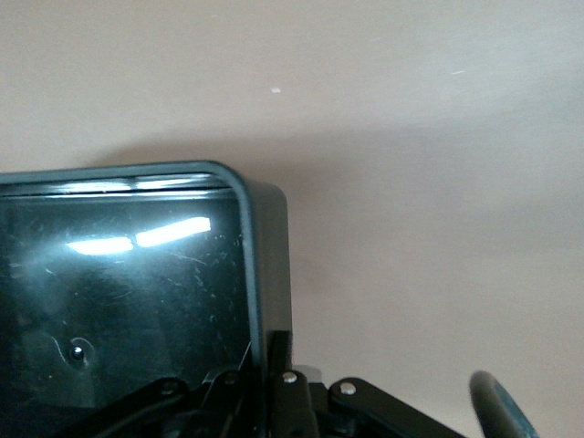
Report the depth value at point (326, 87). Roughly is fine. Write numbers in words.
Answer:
Twenty-eight centimetres
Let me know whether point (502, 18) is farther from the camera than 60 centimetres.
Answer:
No
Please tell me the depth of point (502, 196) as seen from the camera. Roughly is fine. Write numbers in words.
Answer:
Twenty-eight centimetres
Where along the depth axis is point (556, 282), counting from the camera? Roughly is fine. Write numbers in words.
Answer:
Twenty-nine centimetres
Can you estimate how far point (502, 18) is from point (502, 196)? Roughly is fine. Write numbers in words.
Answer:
Thirteen centimetres
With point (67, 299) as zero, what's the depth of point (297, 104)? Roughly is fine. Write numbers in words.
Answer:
Seven centimetres
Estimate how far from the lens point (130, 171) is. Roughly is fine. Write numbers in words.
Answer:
Thirteen centimetres
